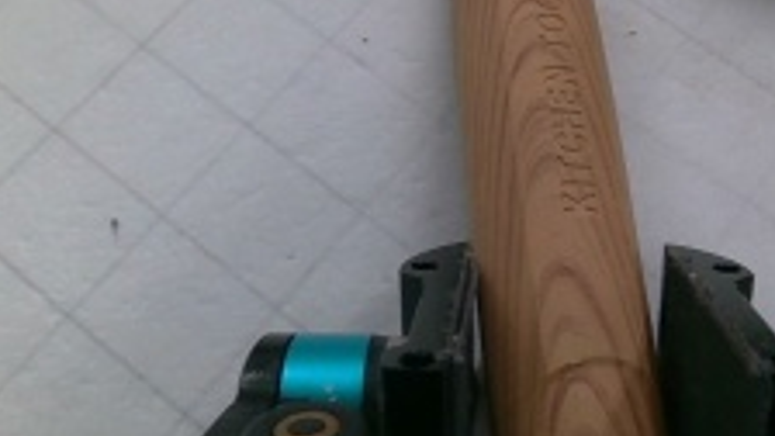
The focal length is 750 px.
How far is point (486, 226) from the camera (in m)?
0.088
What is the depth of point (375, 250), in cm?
11.6
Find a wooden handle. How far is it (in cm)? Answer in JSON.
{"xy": [562, 299], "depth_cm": 8.0}
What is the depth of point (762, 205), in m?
0.121
